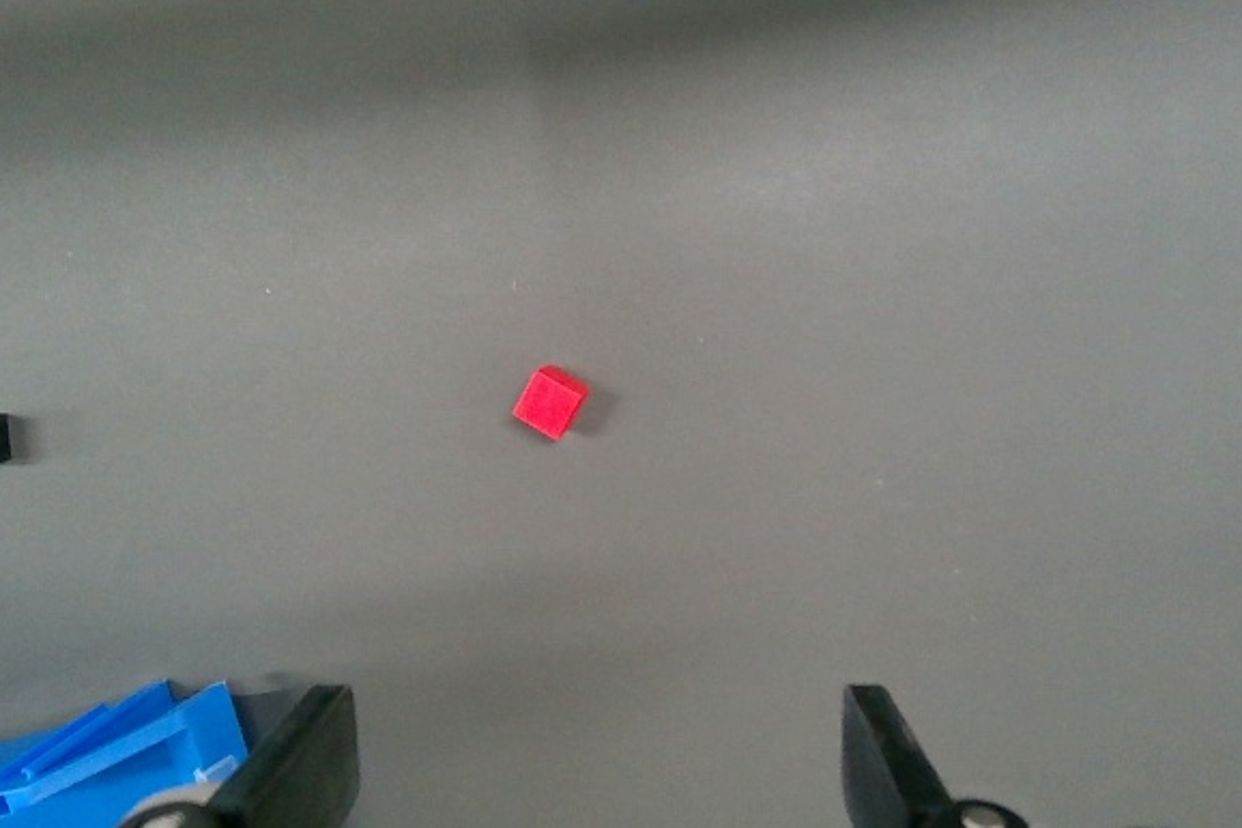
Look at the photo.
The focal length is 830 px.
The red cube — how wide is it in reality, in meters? approx. 0.037 m
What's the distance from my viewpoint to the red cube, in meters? approx. 0.557 m
